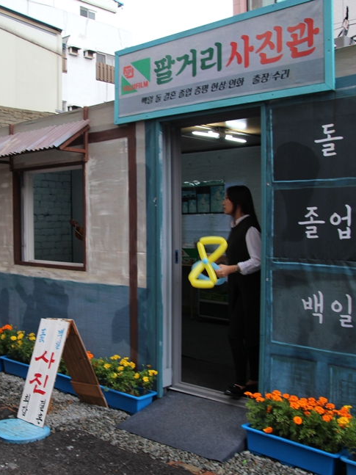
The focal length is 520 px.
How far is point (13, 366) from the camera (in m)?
5.95
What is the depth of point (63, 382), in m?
5.40
